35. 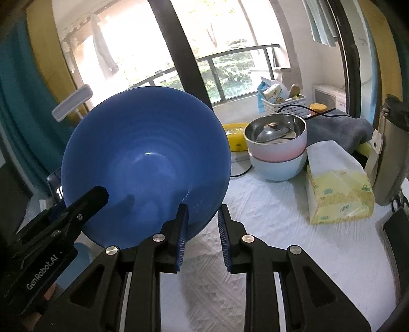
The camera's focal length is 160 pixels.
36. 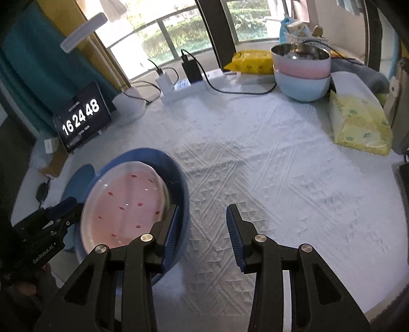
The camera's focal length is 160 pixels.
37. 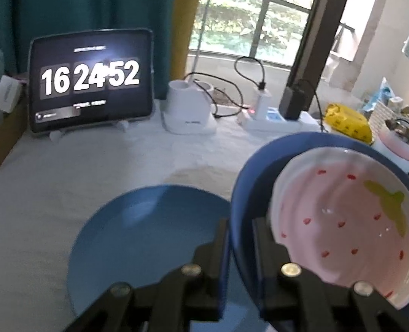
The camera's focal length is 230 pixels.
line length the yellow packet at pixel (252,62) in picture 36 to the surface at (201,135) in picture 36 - 9 in.
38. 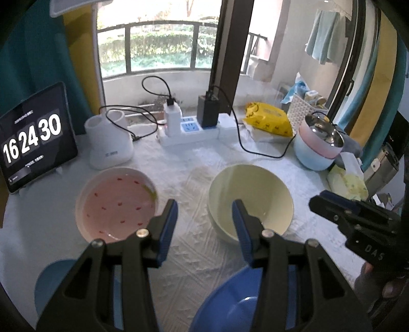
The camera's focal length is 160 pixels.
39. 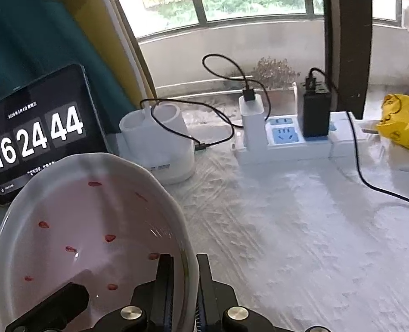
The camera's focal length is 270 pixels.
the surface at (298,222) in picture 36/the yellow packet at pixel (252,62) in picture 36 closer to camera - The surface at (298,222) in picture 36.
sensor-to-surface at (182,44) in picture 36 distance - 57 in.
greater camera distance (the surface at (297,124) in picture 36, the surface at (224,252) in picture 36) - The surface at (297,124) in picture 36.
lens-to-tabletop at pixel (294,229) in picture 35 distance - 8 in.
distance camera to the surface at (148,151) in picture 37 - 15 in.
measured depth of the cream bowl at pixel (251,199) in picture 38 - 9 in.
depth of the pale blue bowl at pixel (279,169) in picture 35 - 10 in.
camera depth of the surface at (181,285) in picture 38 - 6 in.
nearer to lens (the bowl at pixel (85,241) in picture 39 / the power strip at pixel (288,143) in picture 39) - The bowl.
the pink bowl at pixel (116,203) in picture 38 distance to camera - 8 in.
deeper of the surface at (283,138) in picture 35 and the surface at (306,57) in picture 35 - The surface at (306,57) in picture 35.
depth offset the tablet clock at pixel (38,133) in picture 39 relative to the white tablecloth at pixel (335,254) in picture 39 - 5 in.
